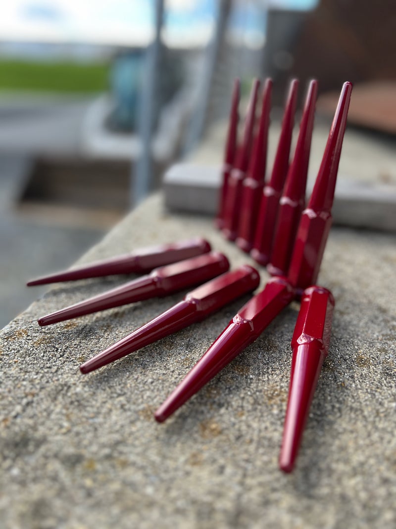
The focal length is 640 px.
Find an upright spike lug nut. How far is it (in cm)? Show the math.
Pixel: (293, 191)
Edges: (276, 274), (316, 82)
Apparent size = √((316 − 276)² + (274 − 82)²) = 196 px
Physical size ≈ 10.8 cm
Distance = focal length × physical size ÷ apparent size = 640 × 10.8 ÷ 196 = 35.3 cm
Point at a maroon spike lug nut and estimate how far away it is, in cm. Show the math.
Pixel: (319, 205)
Edges: (300, 289), (349, 82)
Apparent size = √((349 − 300)² + (289 − 82)²) = 213 px
Physical size ≈ 11.1 cm
Distance = focal length × physical size ÷ apparent size = 640 × 11.1 ÷ 213 = 33.4 cm
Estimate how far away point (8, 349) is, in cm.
30.3
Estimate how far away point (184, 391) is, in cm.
27.4
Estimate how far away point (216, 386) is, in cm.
29.1
